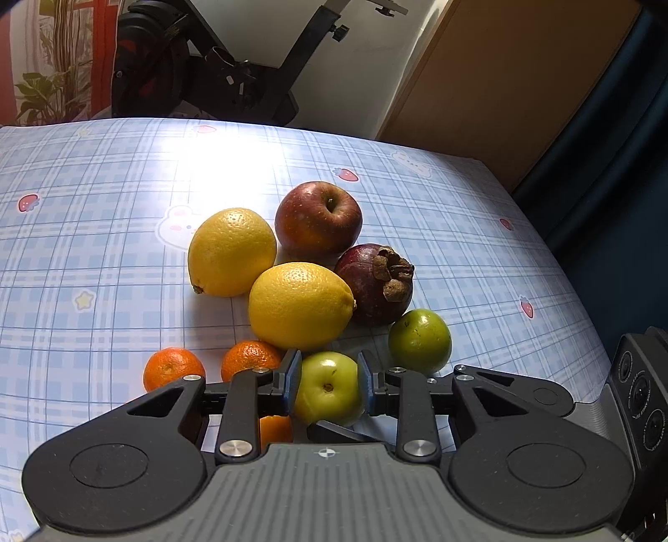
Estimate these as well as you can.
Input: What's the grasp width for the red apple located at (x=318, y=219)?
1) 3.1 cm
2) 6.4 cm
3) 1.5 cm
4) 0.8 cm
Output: 2) 6.4 cm
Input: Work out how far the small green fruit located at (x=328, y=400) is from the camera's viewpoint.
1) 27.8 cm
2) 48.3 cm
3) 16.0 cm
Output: 3) 16.0 cm
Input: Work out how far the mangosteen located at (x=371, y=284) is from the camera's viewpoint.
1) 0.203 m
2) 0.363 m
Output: 1) 0.203 m
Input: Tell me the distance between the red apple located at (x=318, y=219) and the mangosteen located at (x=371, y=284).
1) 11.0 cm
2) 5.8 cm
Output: 2) 5.8 cm
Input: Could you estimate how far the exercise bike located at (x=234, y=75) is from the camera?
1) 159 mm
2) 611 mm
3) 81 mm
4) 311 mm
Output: 2) 611 mm
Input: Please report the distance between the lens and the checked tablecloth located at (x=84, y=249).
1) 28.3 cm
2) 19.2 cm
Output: 2) 19.2 cm
